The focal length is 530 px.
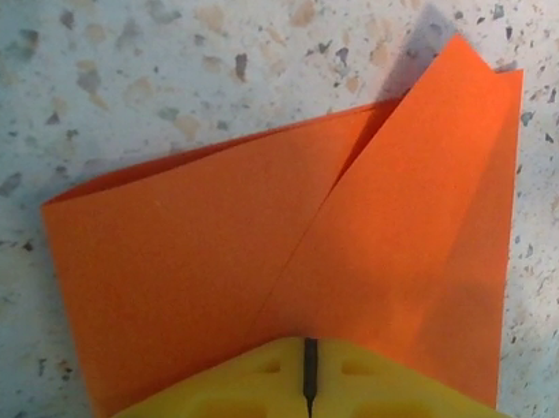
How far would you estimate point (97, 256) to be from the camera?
0.069m

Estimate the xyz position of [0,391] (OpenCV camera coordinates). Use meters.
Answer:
(-0.035, 0.023, 0.070)

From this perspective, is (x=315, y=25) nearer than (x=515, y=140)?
Yes

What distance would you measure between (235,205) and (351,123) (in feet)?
0.077

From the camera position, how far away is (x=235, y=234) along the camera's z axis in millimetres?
79

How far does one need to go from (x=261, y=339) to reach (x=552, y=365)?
11.3 cm

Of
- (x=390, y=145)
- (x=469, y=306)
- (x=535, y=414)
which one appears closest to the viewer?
(x=390, y=145)

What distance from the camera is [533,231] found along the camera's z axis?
5.07 inches

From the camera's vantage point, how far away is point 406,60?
0.290ft

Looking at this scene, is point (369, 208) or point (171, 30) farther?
point (369, 208)

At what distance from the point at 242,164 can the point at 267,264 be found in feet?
0.056

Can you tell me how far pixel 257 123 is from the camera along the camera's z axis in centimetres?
7.7

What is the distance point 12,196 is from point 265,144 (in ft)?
0.109

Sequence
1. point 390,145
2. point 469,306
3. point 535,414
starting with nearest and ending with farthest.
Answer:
point 390,145, point 469,306, point 535,414

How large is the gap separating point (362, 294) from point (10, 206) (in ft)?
0.197

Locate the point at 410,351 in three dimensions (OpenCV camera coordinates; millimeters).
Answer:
(27, 29, 111)

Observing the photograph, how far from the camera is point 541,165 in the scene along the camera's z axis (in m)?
0.122

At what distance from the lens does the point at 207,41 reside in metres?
0.069

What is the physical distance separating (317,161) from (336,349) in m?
0.030

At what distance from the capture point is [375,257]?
9.7cm

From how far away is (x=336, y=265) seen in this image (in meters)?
0.092

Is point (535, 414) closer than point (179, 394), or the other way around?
point (179, 394)

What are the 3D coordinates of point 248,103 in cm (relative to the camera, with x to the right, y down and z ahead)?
(-0.4, -1.5, 7.5)
